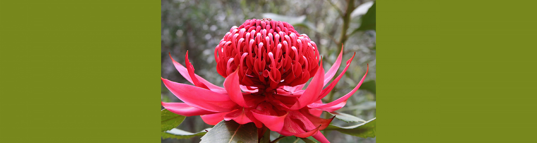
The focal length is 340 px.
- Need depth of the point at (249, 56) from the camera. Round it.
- about 10 inches
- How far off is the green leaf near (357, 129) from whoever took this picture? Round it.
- about 12 inches
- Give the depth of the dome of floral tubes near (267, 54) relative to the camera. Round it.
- about 10 inches
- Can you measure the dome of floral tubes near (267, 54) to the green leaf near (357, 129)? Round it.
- about 4 inches
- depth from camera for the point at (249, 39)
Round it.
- about 10 inches
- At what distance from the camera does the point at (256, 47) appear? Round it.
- about 10 inches
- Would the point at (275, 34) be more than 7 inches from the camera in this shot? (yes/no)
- yes
